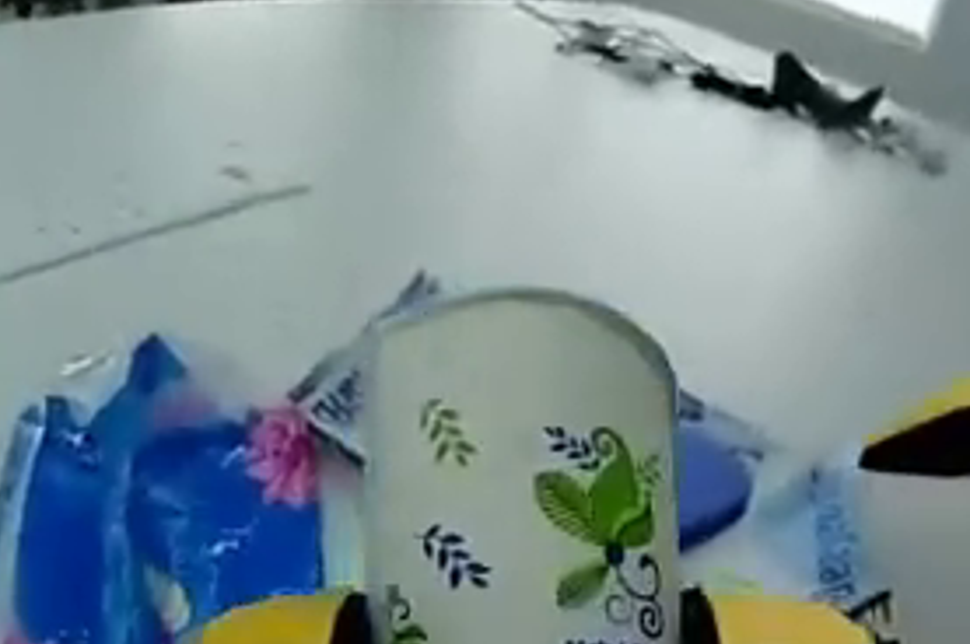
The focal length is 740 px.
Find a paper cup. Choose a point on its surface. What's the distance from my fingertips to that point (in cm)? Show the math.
Where the fingertips would meet: at (486, 570), depth ≈ 12.4 cm
Paper cup: at (516, 400), depth ≈ 11.3 cm
Forward = object depth − fingertip depth = 11.3 − 12.4 = -1.1 cm
Right of the fingertips ≈ 0.5 cm
Down from the fingertips ≈ -3.3 cm
Distance = √(forward² + right² + down²) = √((-1.1)² + 0.5² + (-3.3)²) = 3.5 cm
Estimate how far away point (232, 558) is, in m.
0.20
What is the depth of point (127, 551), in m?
0.16
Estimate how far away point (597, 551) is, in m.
0.10
